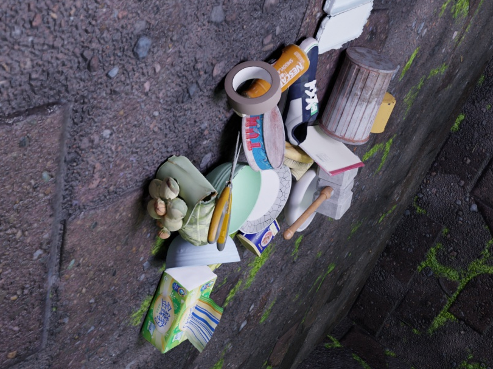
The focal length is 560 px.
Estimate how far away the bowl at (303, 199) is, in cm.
148.3
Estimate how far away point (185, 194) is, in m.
0.915
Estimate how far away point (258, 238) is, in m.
1.392
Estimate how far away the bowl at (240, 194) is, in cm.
109.5
